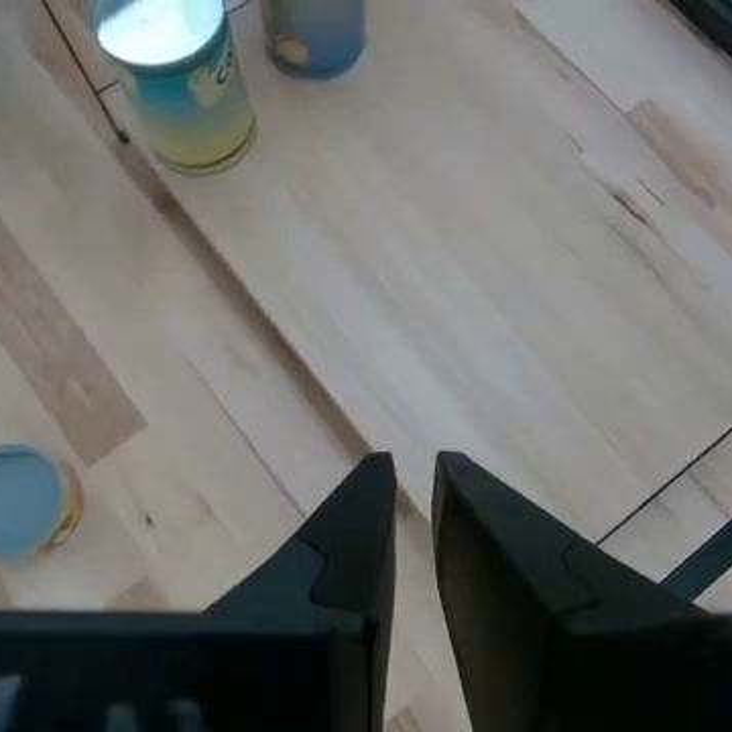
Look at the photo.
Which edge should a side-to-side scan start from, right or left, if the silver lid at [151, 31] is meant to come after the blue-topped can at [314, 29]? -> right
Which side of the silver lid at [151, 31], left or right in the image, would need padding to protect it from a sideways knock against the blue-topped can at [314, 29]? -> right
